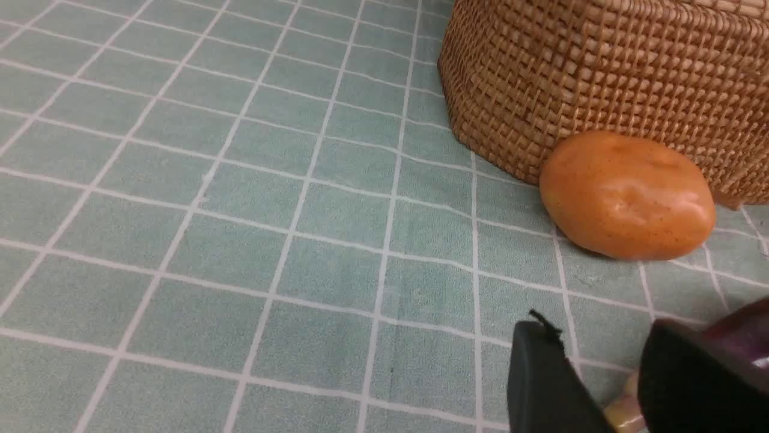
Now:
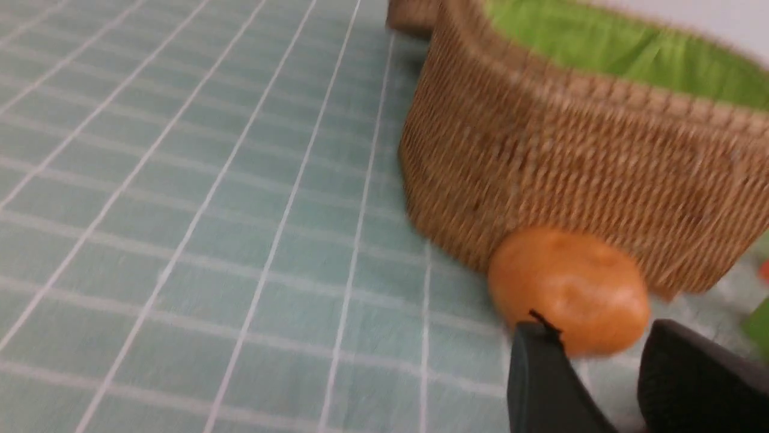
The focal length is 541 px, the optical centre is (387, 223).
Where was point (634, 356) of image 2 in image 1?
[694, 262]
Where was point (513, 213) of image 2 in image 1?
[566, 120]
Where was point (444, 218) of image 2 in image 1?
[491, 125]
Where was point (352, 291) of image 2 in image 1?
[398, 196]
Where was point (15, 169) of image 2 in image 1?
[53, 76]
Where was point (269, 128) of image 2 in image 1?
[303, 41]
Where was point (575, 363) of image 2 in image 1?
[629, 269]
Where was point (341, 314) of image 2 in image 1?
[388, 218]
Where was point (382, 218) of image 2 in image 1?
[424, 129]
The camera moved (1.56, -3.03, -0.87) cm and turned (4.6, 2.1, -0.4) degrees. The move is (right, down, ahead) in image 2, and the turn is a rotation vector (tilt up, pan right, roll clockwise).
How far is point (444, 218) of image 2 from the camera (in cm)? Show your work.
Same point in image 1: (491, 125)
Lens distortion: small
With the camera's turn undone = (491, 125) rotated by (-4.6, -2.1, 0.4) degrees = (470, 170)
Parallax in y = 170 - 218 = -48 px
Pixels from centre = 170 - 223 = -53 px
Depth = (focal length * move down - pixels from centre * move ahead) / parallax = (541 * (-3.03) - (-53) * (-0.87)) / (-48) = (-1639.23 - 46.11) / (-48) = -1685.34 / (-48) = 35.1 cm
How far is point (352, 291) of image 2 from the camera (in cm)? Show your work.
Same point in image 1: (398, 196)
Lens distortion: small
With the camera's turn undone = (398, 196) rotated by (-4.6, -2.1, 0.4) degrees = (378, 239)
Parallax in y = 239 - 291 = -52 px
Pixels from centre = 239 - 223 = 16 px
Depth = (focal length * move down - pixels from centre * move ahead) / parallax = (541 * (-3.03) - 16 * (-0.87)) / (-52) = (-1639.23 - (-13.92)) / (-52) = -1625.31 / (-52) = 31.3 cm
